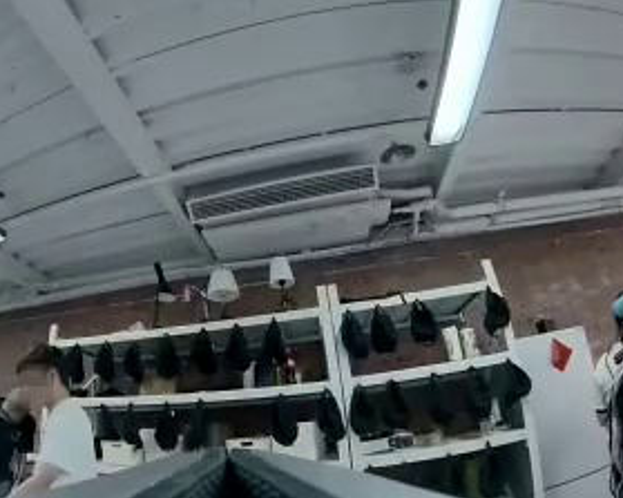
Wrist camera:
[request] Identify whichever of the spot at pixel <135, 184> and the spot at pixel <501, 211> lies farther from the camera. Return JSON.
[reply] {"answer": "spot at pixel <501, 211>"}
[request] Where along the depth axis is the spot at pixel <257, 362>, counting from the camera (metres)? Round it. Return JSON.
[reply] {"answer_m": 2.0}
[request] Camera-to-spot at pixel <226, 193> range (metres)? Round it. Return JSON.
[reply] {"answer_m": 2.2}
